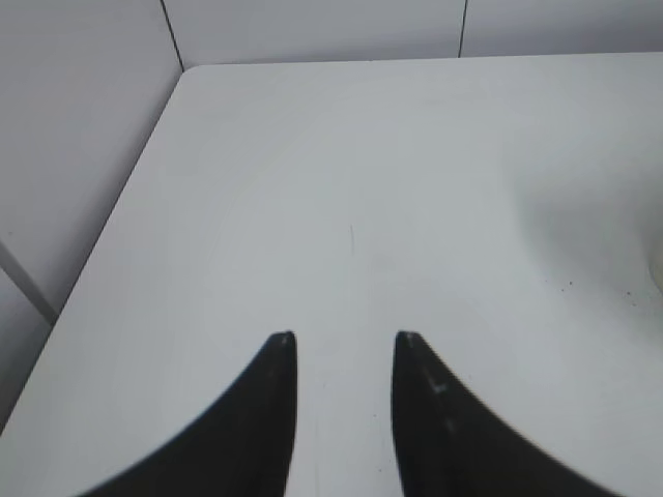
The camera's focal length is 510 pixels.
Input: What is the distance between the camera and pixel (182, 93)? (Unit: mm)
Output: Its depth is about 681 millimeters.
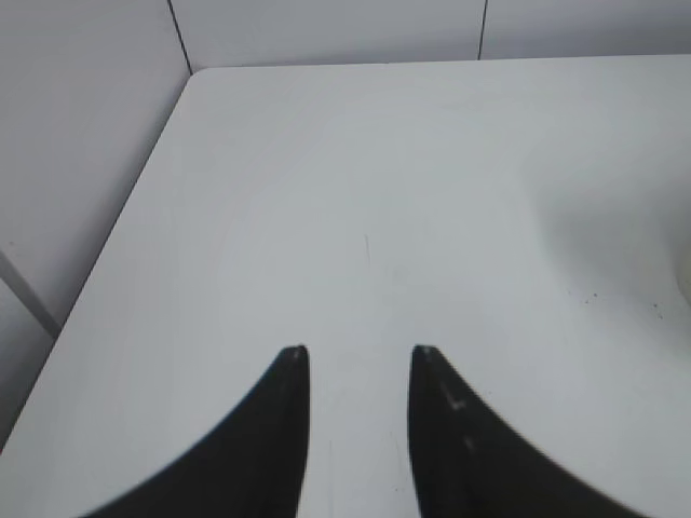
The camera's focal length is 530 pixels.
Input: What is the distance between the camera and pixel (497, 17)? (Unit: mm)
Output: Its depth is about 696 millimeters.
